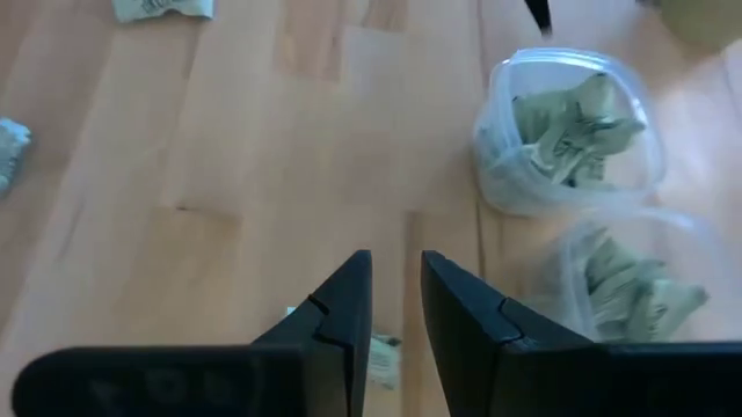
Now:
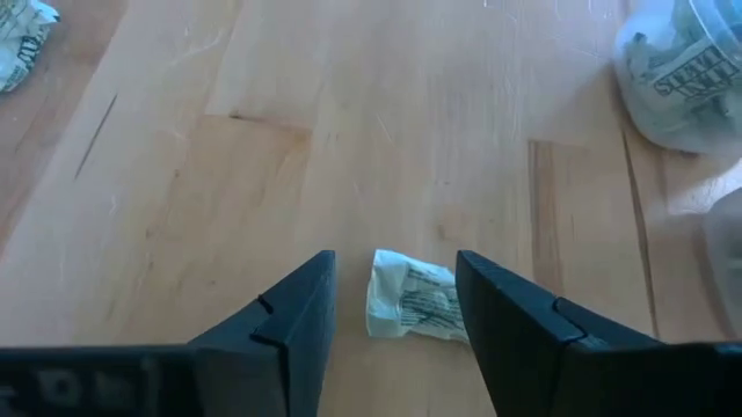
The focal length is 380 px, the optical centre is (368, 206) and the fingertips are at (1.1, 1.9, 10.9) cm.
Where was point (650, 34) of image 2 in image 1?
[489, 131]
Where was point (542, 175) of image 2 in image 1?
[413, 240]
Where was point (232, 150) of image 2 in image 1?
[180, 236]
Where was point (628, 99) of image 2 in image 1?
[480, 177]
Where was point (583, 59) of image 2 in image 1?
[451, 142]
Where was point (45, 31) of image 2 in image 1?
[20, 149]
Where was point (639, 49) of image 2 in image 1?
[484, 141]
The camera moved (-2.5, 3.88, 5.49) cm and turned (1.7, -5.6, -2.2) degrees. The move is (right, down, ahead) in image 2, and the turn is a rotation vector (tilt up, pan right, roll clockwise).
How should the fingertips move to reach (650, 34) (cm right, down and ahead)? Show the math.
In image 1: (489, 131)
Lens distortion: small
Without the rotation = (489, 131) rotated by (-1.7, 5.6, 2.2) degrees = (533, 146)
Parallax in x = 533 - 650 = -117 px
Pixels from centre = 533 - 368 = 165 px
Depth = (focal length * move right - pixels from centre * move ahead) / parallax = (380 * (-2.5) - 165 * 5.49) / (-117) = (-950 - 905.85) / (-117) = -1855.85 / (-117) = 15.9 cm
Right of the camera ~ 12.0 cm
Down from the camera ~ -7.3 cm
From the fingertips = (right, down, depth) - fingertips = (12.0, -7.3, 15.9) - (1.1, 1.9, 10.9) = (10.9, -9.2, 5.0) cm
Between the fingers? no
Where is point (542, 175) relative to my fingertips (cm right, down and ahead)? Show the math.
In image 1: (413, 240)
Lens distortion: small
Without the rotation = (413, 240) rotated by (-1.7, 5.6, 2.2) degrees = (450, 255)
Parallax in x = 450 - 542 = -92 px
Pixels from centre = 450 - 368 = 82 px
Depth = (focal length * move right - pixels from centre * move ahead) / parallax = (380 * (-2.5) - 82 * 5.49) / (-92) = (-950 - 450.18) / (-92) = -1400.18 / (-92) = 15.2 cm
Right of the camera = (x - centre x) * depth / focal length = (542 - 368) * 15.2 / 380 = 7.0 cm
Down from the camera = (y - centre y) * depth / focal length = (175 - 206) * 15.2 / 380 = -1.2 cm
From the fingertips = (right, down, depth) - fingertips = (7.0, -1.2, 15.2) - (1.1, 1.9, 10.9) = (5.9, -3.1, 4.3) cm
Between the fingers? no
